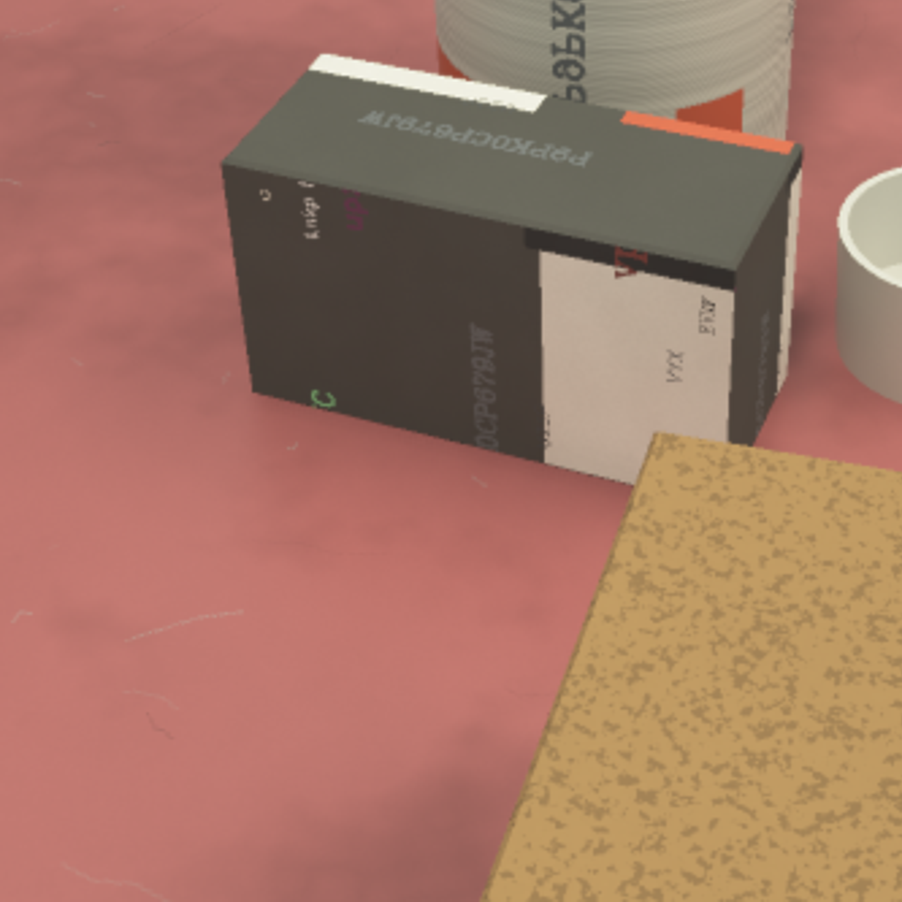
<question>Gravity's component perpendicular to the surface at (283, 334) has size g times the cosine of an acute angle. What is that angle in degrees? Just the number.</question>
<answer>90</answer>
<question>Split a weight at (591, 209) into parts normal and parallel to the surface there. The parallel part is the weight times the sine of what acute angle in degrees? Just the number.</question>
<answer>0</answer>
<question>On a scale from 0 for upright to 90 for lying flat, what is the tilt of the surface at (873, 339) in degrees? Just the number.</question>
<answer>4</answer>
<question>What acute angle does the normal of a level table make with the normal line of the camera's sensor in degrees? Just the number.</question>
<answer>49</answer>
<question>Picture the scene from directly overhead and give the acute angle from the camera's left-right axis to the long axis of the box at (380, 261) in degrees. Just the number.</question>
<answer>23</answer>
